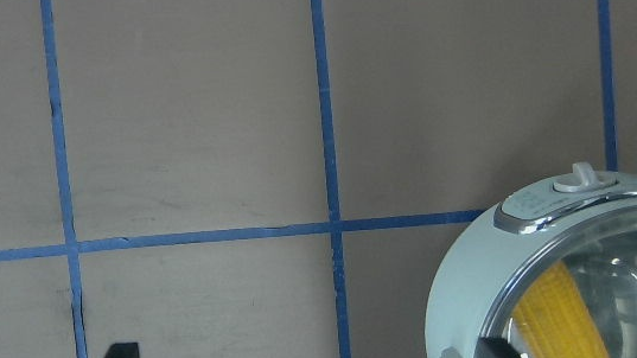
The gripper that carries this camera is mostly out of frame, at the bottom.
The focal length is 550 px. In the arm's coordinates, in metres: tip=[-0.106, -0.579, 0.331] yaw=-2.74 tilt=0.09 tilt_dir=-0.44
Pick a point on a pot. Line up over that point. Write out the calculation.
Pot: at (472, 285)
Where the gripper would land: (298, 207)
Offset right in the image ≈ 0.121 m
Offset up in the image ≈ -0.044 m
Image right, in the arm's axes = (cos(yaw), sin(yaw)) = (cos(-2.74), sin(-2.74)) = (-0.920, -0.391)
Image up, in the arm's axes = (-sin(yaw), cos(yaw)) = (0.391, -0.920)
Move = offset right × image right + offset up × image up = 0.121 × (-0.920, -0.391) + (-0.044) × (0.391, -0.920) = (-0.129, -0.007) m
Goal = tip + move = (-0.106, -0.579) + (-0.129, -0.007) = (-0.235, -0.586) m
Distance to move = √((-0.129)² + (-0.007)²) = 0.129 m
Lined up before moving (within 0.02 m)? 0.129 ≥ 0.02, so no
